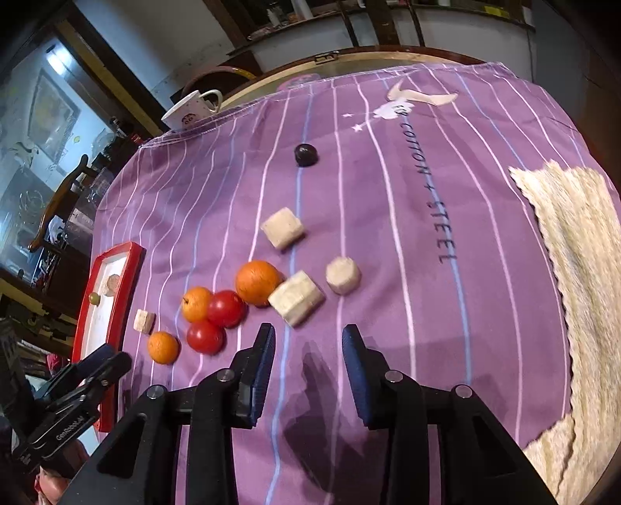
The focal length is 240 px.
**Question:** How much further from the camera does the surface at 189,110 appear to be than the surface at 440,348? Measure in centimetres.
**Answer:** 23.3 cm.

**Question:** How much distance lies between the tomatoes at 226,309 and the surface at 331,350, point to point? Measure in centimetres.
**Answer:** 8.7 cm.

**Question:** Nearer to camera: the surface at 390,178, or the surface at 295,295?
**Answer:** The surface at 295,295.

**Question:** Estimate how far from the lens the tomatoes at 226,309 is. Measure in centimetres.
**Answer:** 17.9 cm.

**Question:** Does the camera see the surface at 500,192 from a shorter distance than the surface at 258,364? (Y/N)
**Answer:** N.

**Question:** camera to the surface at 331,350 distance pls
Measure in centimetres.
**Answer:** 15.7 cm.

